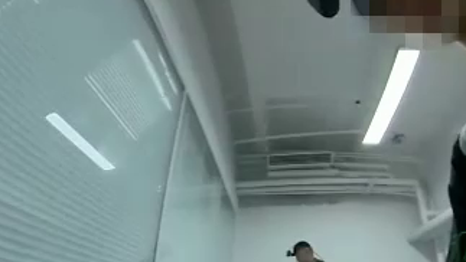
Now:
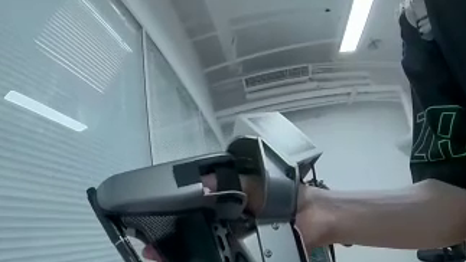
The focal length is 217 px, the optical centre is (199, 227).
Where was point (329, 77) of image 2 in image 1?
[350, 166]
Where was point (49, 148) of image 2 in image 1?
[65, 177]
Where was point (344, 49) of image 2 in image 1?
[367, 141]
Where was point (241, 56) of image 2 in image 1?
[270, 135]
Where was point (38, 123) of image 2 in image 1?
[62, 149]
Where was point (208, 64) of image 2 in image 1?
[238, 137]
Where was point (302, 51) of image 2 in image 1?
[327, 138]
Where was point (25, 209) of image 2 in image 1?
[20, 228]
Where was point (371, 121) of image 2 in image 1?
[385, 213]
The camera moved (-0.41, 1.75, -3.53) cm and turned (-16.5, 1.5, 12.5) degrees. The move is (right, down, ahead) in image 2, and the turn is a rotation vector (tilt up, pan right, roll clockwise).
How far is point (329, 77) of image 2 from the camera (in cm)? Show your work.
Same point in image 1: (350, 166)
Lens distortion: too large to triangulate
Depth: about 232.3 cm
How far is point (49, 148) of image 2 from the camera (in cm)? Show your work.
Same point in image 1: (65, 177)
Lens distortion: too large to triangulate
Depth: about 49.1 cm
